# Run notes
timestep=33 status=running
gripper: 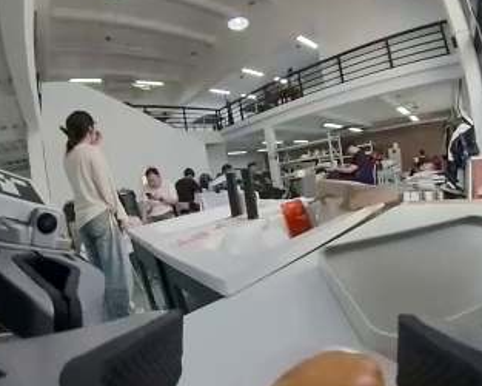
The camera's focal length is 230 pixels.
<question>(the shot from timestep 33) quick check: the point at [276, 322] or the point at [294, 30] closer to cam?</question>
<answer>The point at [276, 322].</answer>
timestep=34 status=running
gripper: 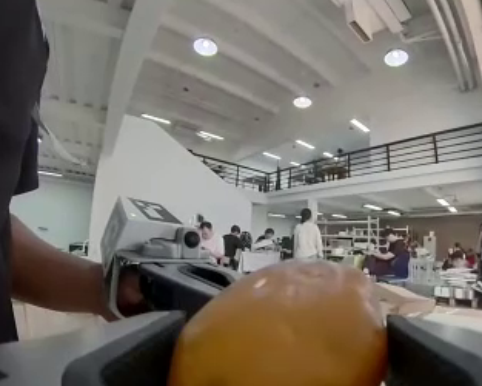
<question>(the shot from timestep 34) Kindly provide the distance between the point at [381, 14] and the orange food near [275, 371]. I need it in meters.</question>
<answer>5.42 m.</answer>
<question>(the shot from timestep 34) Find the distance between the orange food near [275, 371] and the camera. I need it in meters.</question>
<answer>0.07 m.</answer>
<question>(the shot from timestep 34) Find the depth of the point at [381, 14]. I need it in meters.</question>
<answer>3.31 m.</answer>
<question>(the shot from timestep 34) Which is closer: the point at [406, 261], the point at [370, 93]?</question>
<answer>The point at [406, 261].</answer>
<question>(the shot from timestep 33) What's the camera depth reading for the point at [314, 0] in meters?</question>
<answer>4.52 m.</answer>
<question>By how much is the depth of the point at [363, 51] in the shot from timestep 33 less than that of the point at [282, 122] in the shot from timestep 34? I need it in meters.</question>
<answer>2.89 m.</answer>
